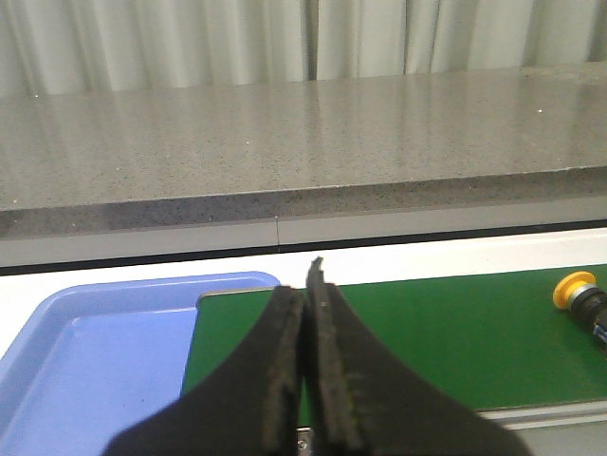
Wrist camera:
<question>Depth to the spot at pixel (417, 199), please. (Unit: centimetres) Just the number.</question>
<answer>60</answer>
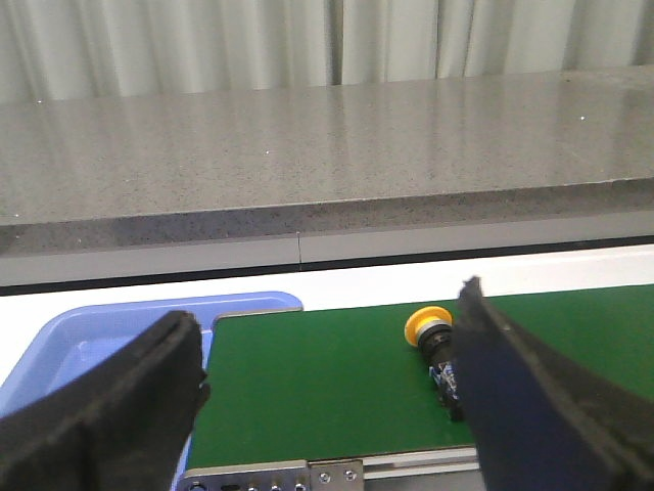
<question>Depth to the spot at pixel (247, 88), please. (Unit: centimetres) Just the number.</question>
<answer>117</answer>
